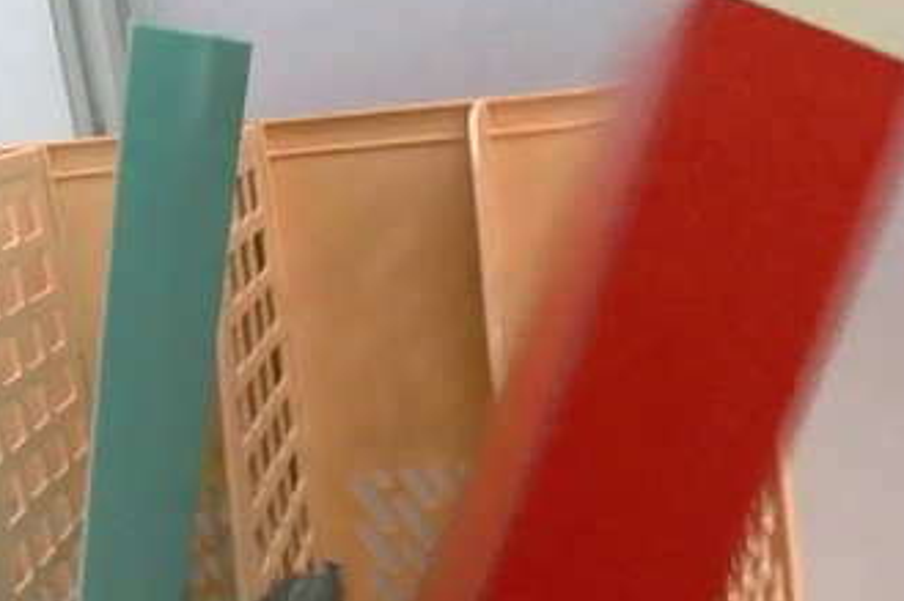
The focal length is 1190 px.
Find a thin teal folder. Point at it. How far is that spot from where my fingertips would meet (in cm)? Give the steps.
Where the fingertips would meet: at (474, 587), depth ≈ 14.9 cm
Thin teal folder: at (190, 69), depth ≈ 19.1 cm
Forward = object depth - fingertip depth = 19.1 - 14.9 = 4.2 cm
Right of the fingertips ≈ -4.7 cm
Down from the fingertips ≈ -7.8 cm
Distance = sqrt(forward^2 + right^2 + down^2) = sqrt(4.2^2 + (-4.7)^2 + (-7.8)^2) = 10.0 cm
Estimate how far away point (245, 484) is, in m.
0.38
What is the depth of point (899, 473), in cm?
44.9
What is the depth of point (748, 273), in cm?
9.2
